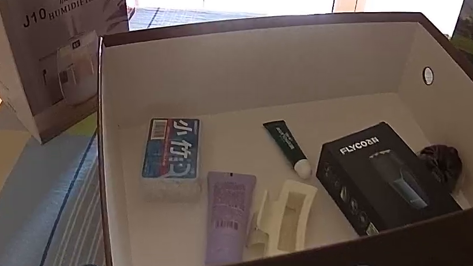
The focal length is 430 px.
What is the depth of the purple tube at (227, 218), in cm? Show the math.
Actual size ≈ 3.8 cm
Edges: (206, 218), (251, 219)
Size in the image = √((251 − 206)² + (219 − 218)²) = 45 px
Distance = focal length × actual size ÷ size in the image = 430 × 3.8 ÷ 45 = 36.3 cm
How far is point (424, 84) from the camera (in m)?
0.445
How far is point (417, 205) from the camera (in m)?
0.339
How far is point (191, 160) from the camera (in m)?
0.386
